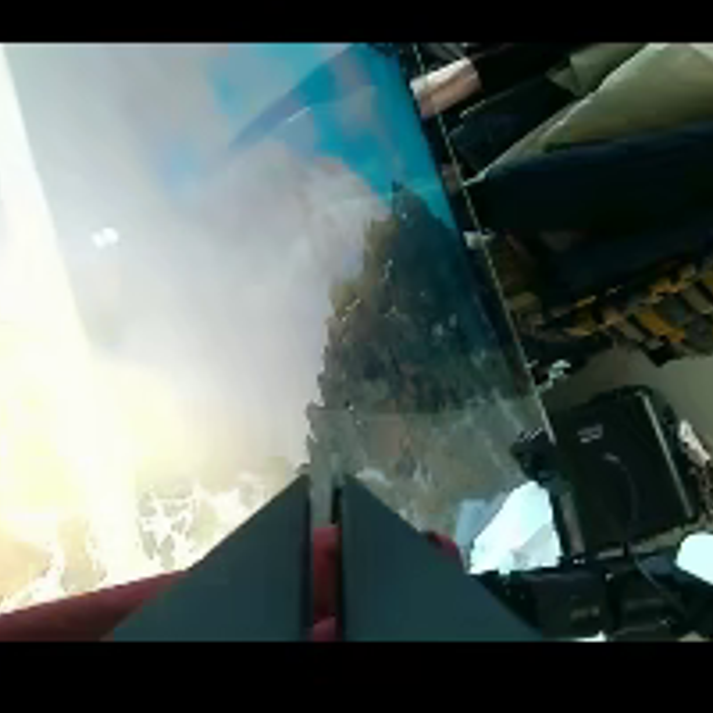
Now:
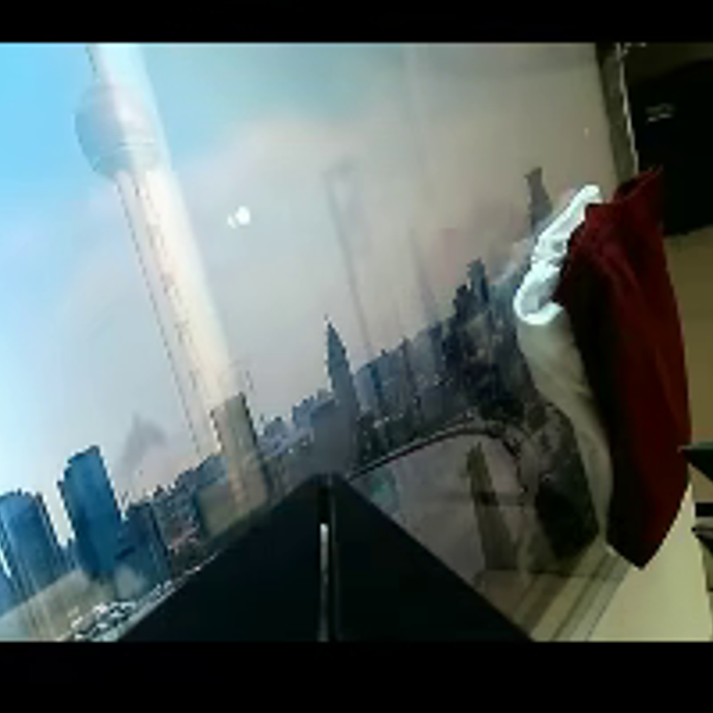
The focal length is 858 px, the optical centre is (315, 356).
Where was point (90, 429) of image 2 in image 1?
out of view
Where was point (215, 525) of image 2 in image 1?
out of view
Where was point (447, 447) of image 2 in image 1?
out of view
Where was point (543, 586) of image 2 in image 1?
out of view
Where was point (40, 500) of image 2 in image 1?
out of view
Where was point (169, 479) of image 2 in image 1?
out of view
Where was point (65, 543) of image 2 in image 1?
out of view
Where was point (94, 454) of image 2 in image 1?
out of view
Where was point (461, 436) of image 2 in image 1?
out of view
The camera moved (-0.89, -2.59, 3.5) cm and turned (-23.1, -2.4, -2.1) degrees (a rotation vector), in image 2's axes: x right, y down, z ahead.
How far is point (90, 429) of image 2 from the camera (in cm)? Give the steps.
In image 1: out of view, so can't triangulate
Estimated depth ≈ 34.7 cm
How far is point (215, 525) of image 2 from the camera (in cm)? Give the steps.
In image 1: out of view, so can't triangulate
Estimated depth ≈ 39.1 cm
